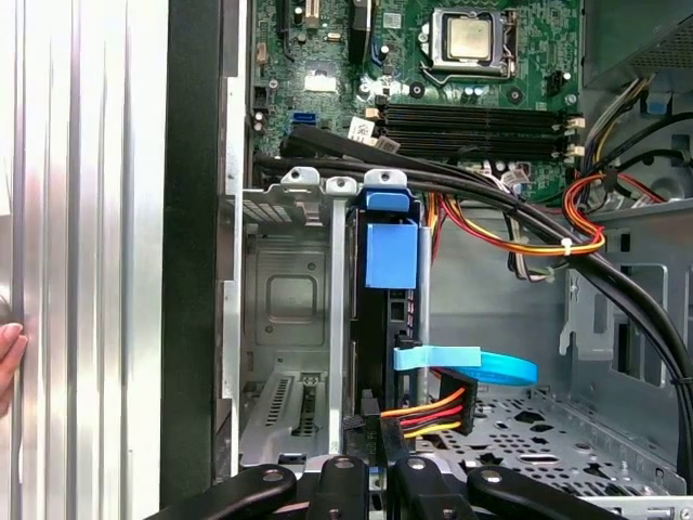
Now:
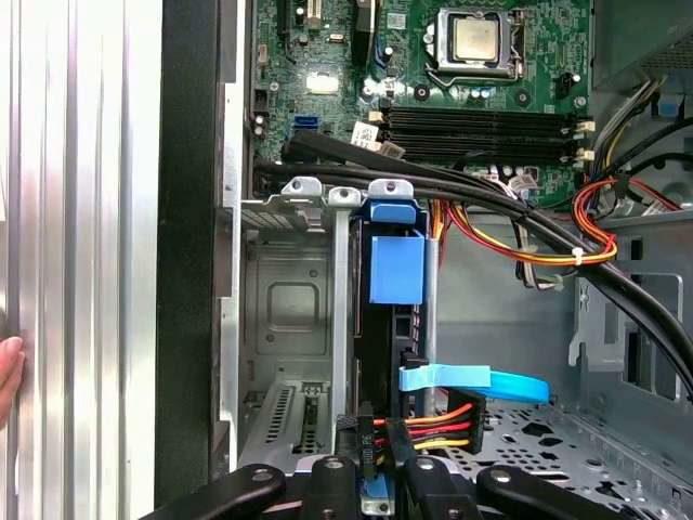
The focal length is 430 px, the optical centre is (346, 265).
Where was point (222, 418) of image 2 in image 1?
[224, 397]
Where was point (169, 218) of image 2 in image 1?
[174, 204]
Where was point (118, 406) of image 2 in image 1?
[120, 397]
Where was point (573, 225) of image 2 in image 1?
[564, 219]
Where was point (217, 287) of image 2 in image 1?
[219, 276]
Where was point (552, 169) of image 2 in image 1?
[544, 164]
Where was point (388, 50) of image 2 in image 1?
[384, 48]
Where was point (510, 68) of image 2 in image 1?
[503, 67]
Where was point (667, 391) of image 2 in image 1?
[654, 378]
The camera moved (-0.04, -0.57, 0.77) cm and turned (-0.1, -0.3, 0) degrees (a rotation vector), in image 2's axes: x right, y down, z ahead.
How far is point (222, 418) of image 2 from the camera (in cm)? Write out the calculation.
Same point in image 1: (224, 397)
Lens distortion: small
Without the rotation = (224, 397) rotated by (0.1, 0.3, 0) degrees = (226, 396)
Shift in y = 396 - 418 = -22 px
Pixels from centre = 396 - 265 = 131 px
Depth = (focal length · move down - pixels from centre · move ahead) / shift = (430 · (-0.57) - 131 · 0.77) / (-22) = (-245.1 - 100.87) / (-22) = -345.97 / (-22) = 15.7 cm
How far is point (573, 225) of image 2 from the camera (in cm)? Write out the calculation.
Same point in image 1: (564, 219)
Lens distortion: small
Without the rotation = (564, 219) rotated by (0.1, 0.3, 0) degrees = (567, 218)
Shift in y = 218 - 225 = -7 px, too small to triangulate
Depth by eye ≈ 30.3 cm
